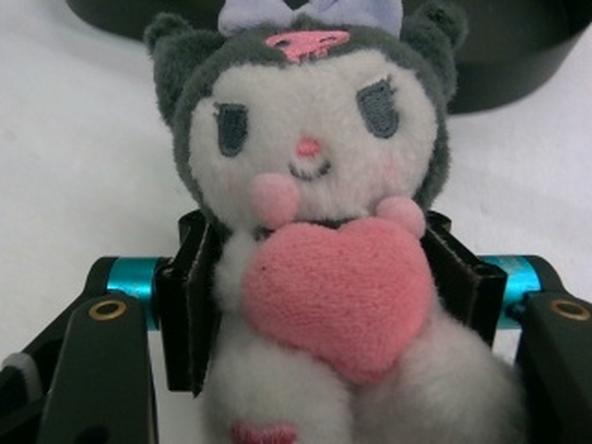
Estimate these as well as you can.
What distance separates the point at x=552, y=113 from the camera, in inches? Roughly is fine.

7 in.

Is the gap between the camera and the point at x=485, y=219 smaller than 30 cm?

Yes.

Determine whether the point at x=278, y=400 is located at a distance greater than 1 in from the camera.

Yes.

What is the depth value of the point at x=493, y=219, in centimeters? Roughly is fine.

16 cm.

